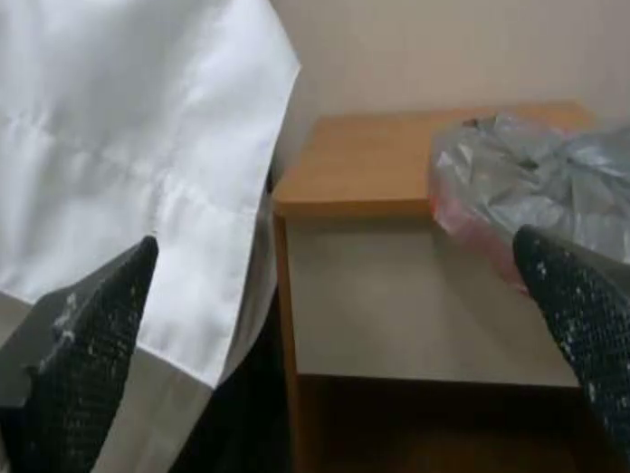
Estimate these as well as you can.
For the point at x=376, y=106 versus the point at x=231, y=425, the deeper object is the point at x=376, y=106.
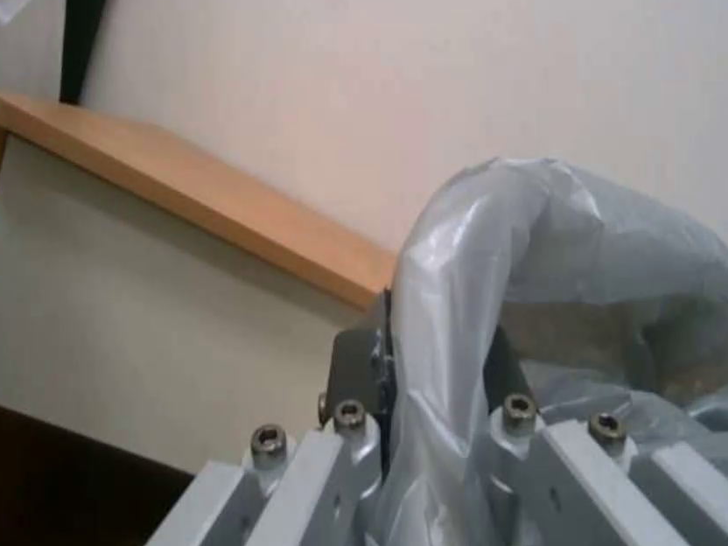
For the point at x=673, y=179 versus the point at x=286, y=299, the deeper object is the point at x=673, y=179.
